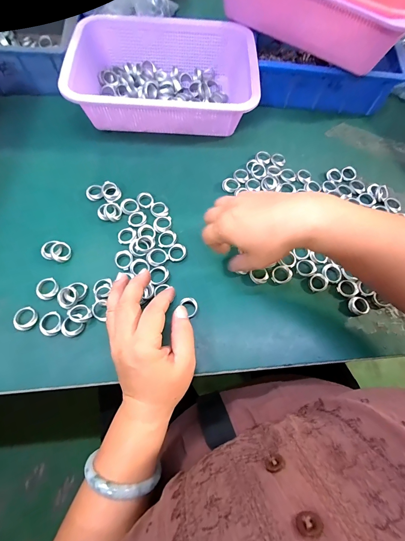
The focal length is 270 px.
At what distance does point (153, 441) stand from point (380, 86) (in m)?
0.555

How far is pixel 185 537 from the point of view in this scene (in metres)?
0.153

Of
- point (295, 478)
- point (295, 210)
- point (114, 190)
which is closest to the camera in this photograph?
point (295, 478)

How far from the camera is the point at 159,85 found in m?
0.445

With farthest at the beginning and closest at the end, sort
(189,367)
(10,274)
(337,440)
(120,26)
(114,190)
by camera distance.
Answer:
(120,26), (114,190), (10,274), (189,367), (337,440)

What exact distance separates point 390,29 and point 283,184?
200 mm

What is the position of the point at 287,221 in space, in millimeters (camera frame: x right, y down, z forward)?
(74, -42, 237)

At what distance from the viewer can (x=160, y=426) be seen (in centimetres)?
24.8

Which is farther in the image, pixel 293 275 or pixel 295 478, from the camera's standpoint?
pixel 293 275

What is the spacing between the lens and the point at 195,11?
1.773 ft

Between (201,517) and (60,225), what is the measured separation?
33.4 centimetres

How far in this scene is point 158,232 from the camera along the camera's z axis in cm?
35.3

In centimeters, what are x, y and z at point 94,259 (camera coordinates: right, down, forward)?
(-13.3, -1.4, 33.9)

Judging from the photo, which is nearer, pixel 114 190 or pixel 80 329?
pixel 80 329

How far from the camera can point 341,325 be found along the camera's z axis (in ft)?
1.075

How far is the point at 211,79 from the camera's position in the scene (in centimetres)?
46.2

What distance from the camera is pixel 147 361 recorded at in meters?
0.234

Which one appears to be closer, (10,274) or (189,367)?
(189,367)

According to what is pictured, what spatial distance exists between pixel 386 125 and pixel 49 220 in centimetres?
55.0

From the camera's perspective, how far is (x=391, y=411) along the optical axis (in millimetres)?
191

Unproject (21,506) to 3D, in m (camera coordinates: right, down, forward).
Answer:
(-0.516, 0.674, 0.783)

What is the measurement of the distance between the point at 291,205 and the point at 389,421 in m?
0.171

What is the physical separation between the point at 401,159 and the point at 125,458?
0.549 meters
